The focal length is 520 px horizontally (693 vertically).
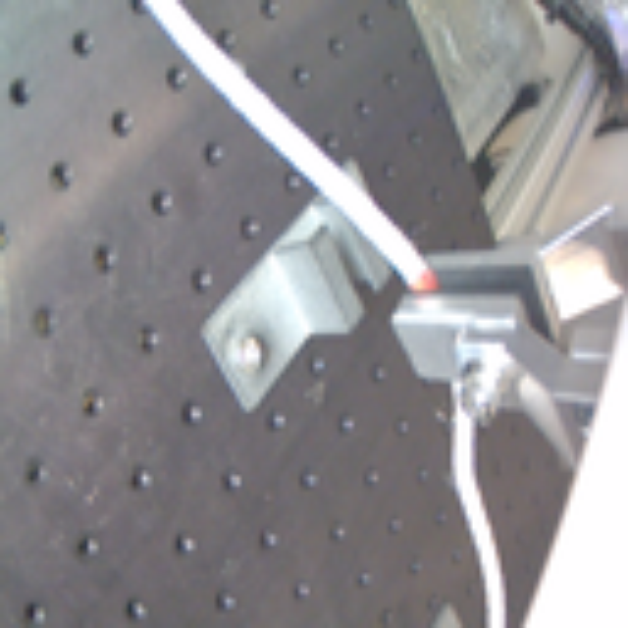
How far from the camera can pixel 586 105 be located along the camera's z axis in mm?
423

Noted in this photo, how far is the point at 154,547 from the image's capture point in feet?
0.550

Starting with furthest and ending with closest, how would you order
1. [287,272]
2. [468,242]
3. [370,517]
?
[468,242], [370,517], [287,272]

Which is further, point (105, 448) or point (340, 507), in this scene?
point (340, 507)

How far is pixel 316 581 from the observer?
208 millimetres

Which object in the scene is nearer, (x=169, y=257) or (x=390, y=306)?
(x=169, y=257)

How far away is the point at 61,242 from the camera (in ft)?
0.496

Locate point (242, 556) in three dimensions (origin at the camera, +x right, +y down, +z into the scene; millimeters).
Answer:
(-26, 67, 188)

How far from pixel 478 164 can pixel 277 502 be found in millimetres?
440

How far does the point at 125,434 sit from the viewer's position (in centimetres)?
16.3

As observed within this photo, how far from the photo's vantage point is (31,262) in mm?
145

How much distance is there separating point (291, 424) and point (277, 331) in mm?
29

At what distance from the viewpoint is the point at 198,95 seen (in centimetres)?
18.0

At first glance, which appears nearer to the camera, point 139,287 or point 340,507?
point 139,287

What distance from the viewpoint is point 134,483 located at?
166 mm

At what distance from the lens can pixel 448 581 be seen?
261 millimetres

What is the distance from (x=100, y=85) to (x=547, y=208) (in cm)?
33.8

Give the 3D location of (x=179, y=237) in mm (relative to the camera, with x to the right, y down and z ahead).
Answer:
(-45, -21, 175)

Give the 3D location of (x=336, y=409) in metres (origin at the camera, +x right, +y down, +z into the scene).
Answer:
(0.010, 0.029, 0.216)

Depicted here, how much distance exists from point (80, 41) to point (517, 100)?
56.1cm

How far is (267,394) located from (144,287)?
56 mm

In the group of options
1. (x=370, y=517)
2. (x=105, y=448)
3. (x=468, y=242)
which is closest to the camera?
(x=105, y=448)

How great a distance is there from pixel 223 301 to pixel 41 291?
6.4cm
